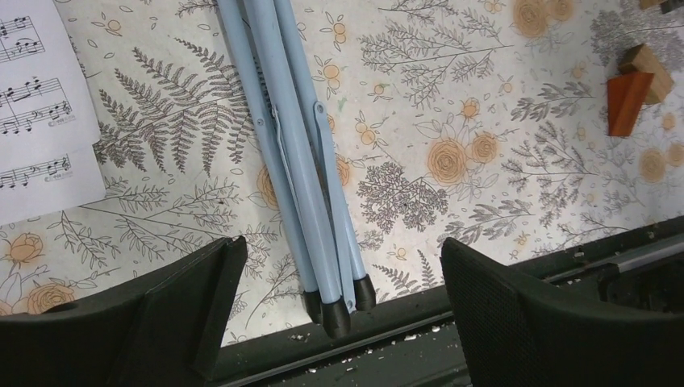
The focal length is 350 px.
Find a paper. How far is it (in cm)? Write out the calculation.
Pixel: (46, 187)
Endpoints: (40, 162), (53, 211)
Size in pixels = sqrt((53 - 40)^2 + (211 - 162)^2) = 51 px
Actual size ≈ 3.3 cm
Depth = focal length * actual size / size in pixels = 350 * 3.3 / 51 = 22.6 cm
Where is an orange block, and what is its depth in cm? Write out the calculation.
Pixel: (627, 86)
Endpoints: (630, 73), (630, 132)
Size in pixels = 132 - 73 = 59 px
Actual size ≈ 6.1 cm
Depth = focal length * actual size / size in pixels = 350 * 6.1 / 59 = 36.2 cm
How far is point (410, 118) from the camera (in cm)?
30.0
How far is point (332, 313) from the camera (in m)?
0.234
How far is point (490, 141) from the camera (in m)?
0.323
